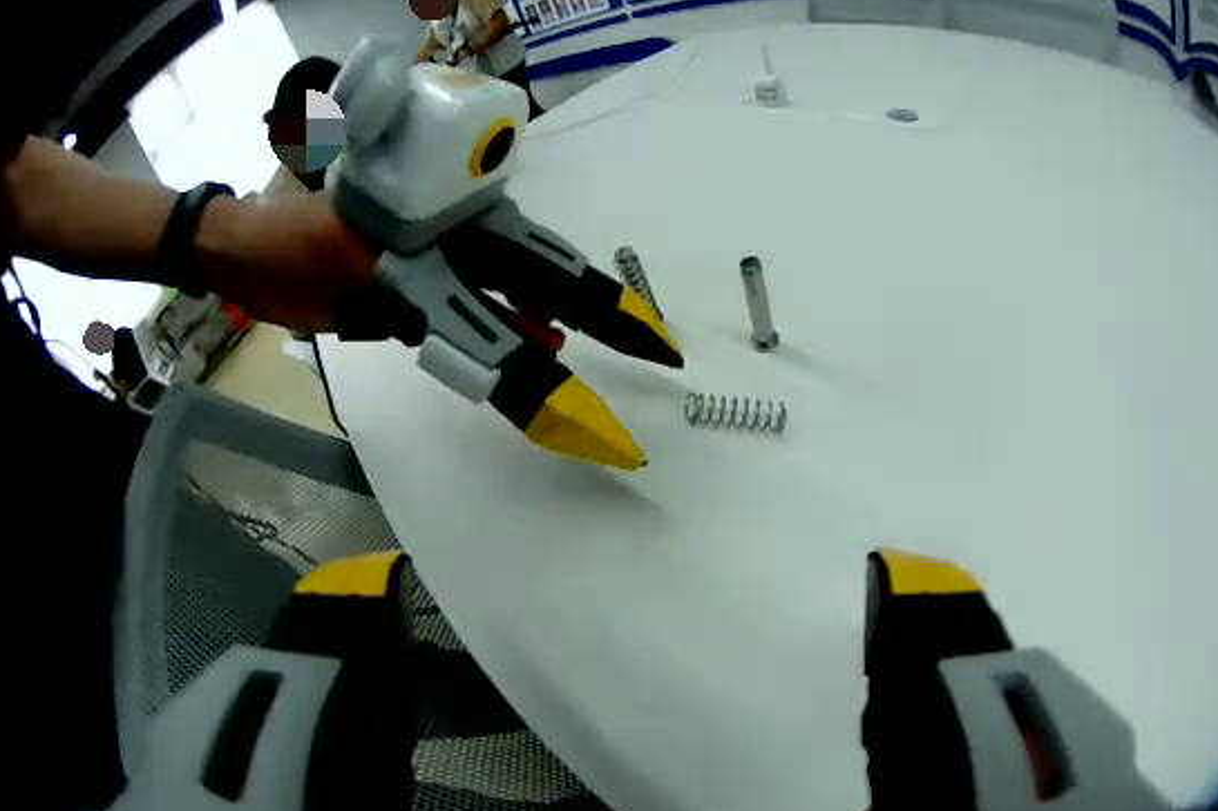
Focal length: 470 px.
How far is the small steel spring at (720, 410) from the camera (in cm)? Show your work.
True size ≈ 5.5 cm
Edges: (684, 406), (786, 418)
Size in pixels = √((786 - 684)² + (418 - 406)²) = 103 px
Distance from the camera = focal length · true size / size in pixels = 470 · 5.5 / 103 = 25.1 cm
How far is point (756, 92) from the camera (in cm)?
51.4
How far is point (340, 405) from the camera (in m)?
0.37
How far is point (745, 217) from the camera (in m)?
0.37
